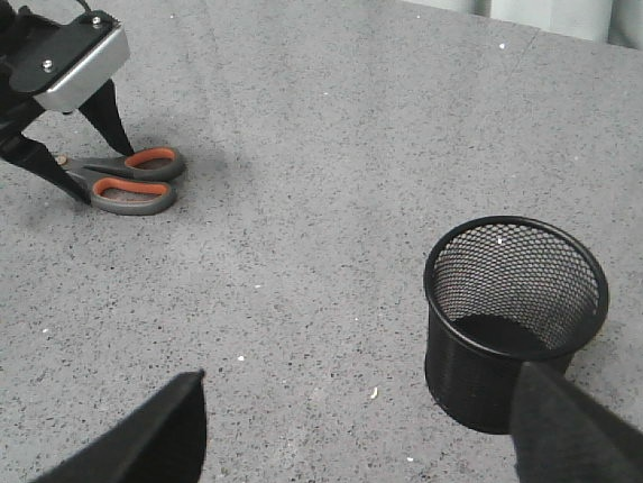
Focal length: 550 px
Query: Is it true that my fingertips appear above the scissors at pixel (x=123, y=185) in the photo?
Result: no
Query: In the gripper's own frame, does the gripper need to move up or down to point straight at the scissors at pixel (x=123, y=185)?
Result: down
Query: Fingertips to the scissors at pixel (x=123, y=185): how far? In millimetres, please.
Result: 405
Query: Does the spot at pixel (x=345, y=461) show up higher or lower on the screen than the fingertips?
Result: lower
